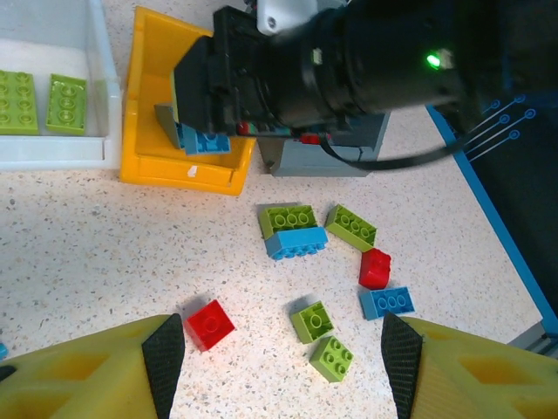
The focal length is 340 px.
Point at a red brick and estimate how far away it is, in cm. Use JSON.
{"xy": [209, 323], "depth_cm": 29.4}
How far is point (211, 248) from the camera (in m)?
0.35
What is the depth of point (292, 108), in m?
0.19
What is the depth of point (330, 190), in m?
0.47
